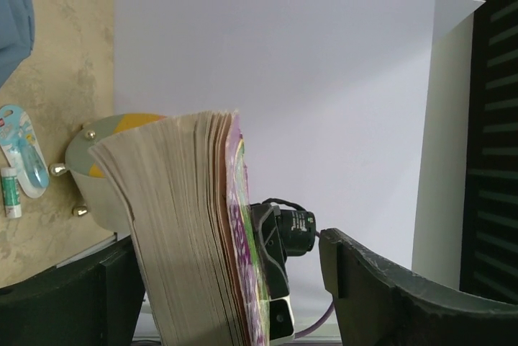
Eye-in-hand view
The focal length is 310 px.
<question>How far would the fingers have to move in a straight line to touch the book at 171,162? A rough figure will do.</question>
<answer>~0.05 meters</answer>
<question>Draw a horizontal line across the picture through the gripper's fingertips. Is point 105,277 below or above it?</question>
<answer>below</answer>
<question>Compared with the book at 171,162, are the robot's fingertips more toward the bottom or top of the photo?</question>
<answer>bottom</answer>
